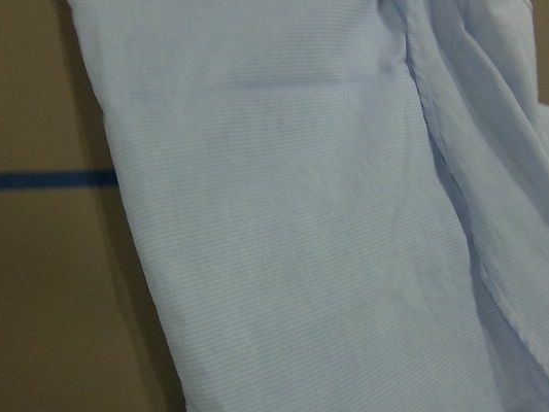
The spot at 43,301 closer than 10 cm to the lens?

No.

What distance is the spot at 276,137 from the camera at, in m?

0.257 m.

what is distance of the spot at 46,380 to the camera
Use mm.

216 mm.

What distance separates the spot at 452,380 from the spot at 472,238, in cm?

9.1 cm.

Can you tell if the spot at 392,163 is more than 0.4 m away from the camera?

No.

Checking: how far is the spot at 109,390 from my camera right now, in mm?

222 mm.

